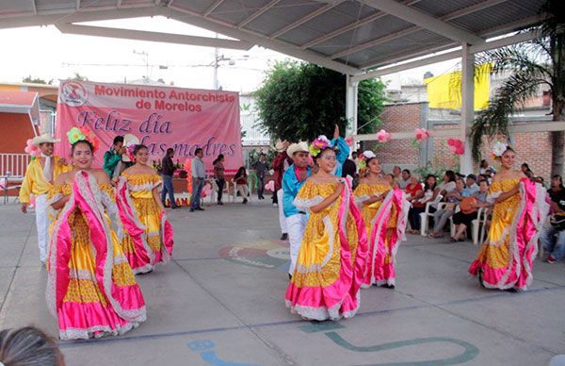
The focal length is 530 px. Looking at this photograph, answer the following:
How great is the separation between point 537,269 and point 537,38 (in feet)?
17.9

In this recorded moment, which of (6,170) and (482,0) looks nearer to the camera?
(482,0)

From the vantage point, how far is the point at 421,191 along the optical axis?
10.7 meters

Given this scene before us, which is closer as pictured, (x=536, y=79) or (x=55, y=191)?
(x=55, y=191)

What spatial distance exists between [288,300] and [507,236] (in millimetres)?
2660

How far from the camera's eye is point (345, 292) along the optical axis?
185 inches

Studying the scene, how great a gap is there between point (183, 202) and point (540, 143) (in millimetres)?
11607

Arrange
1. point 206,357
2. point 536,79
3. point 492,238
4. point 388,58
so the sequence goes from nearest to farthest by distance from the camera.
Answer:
point 206,357 → point 492,238 → point 536,79 → point 388,58

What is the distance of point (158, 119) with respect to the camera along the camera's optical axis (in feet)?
50.6

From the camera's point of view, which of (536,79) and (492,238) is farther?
(536,79)

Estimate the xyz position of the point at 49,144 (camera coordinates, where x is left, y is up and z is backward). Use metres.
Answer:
(2.83, 0.46, -6.46)

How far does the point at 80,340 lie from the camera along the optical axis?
412cm

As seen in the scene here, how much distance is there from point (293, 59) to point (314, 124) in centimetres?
307

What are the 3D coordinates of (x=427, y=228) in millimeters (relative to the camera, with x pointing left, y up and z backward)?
(-2889, -907, -10539)

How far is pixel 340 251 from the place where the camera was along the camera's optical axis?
15.4ft

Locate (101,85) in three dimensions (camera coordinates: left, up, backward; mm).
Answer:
(5026, 2702, -14719)

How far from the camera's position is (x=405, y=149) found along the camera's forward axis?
66.9ft

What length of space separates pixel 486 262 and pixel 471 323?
1433 mm

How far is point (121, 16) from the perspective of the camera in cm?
1420

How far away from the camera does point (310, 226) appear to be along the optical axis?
487 centimetres

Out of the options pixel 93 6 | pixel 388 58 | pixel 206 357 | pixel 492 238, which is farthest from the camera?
pixel 388 58

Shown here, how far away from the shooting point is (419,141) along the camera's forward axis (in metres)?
19.3

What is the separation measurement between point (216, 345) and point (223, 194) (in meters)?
14.2
